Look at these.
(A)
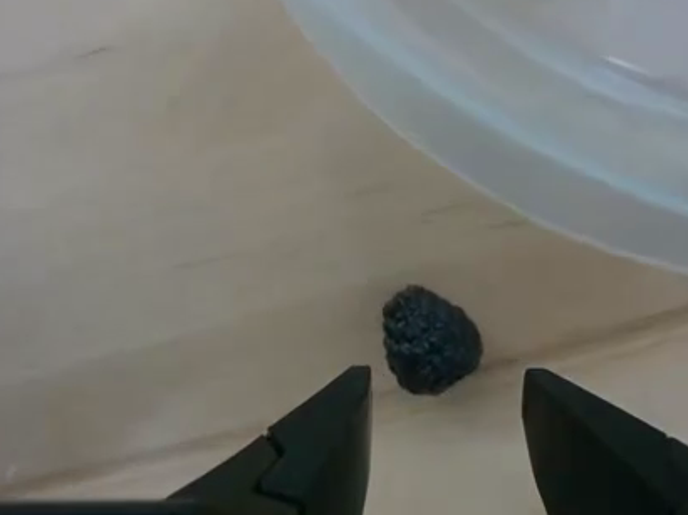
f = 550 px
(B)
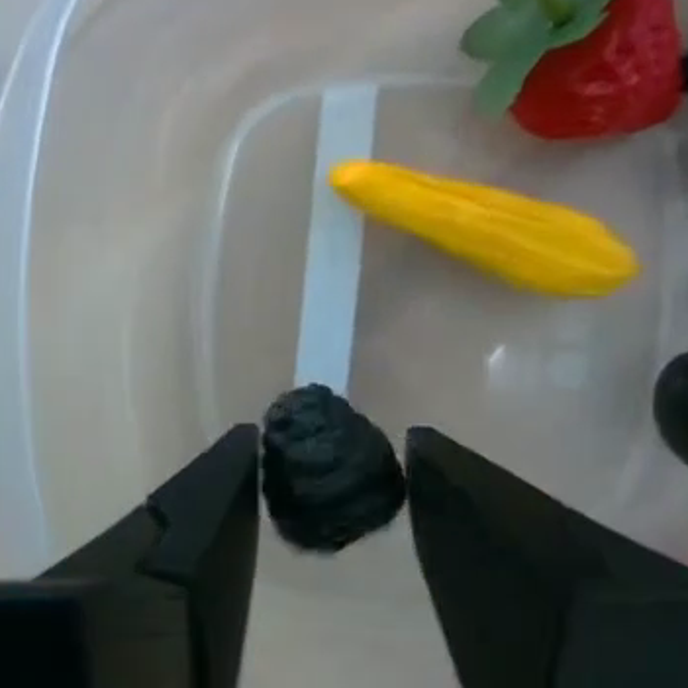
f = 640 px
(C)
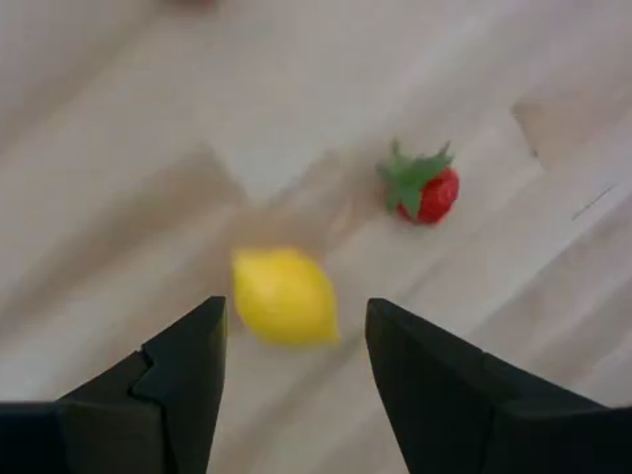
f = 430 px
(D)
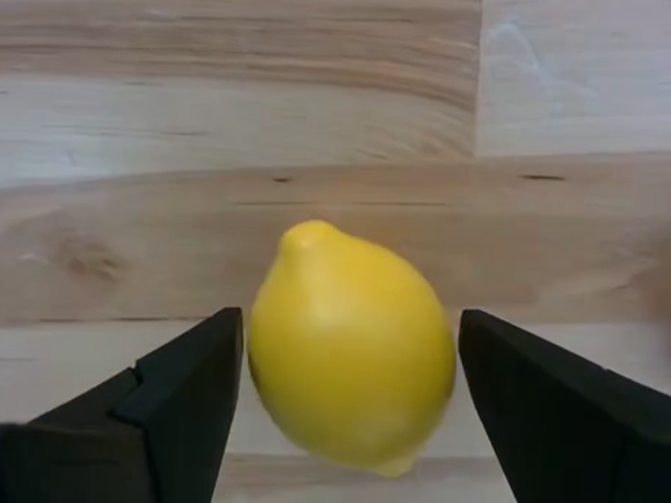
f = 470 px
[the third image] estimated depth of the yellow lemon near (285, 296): 0.199 m.
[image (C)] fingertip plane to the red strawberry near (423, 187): 0.114 m.
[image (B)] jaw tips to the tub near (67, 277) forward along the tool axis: 0.065 m.
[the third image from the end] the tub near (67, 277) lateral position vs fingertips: 0.065 m to the left.
